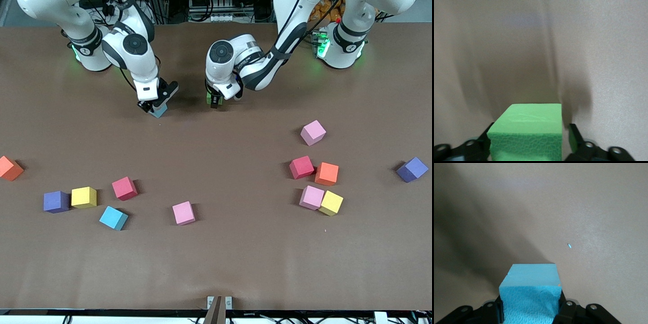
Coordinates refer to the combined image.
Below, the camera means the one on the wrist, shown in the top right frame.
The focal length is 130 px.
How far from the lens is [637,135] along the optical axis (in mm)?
140

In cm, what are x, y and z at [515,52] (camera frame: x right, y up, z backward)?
(-3.0, 3.3, -14.5)

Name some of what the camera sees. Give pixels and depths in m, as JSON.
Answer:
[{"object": "green cube", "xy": [531, 124], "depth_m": 0.112}]

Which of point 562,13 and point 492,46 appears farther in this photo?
point 492,46

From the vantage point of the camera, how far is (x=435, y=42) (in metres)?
0.162

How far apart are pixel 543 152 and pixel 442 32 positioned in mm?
178

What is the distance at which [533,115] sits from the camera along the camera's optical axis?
0.125 meters

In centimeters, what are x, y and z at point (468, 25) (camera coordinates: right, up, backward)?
(-8.6, 6.5, -14.9)

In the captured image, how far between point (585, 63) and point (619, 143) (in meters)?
0.100

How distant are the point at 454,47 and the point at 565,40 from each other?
13.5 centimetres

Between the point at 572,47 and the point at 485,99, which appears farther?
the point at 485,99

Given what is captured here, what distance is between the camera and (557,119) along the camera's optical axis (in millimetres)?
117

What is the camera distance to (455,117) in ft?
0.610

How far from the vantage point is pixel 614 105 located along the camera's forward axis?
0.451ft

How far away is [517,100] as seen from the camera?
6.29 inches

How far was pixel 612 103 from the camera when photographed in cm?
13.7

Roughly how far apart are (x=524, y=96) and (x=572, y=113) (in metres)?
0.059
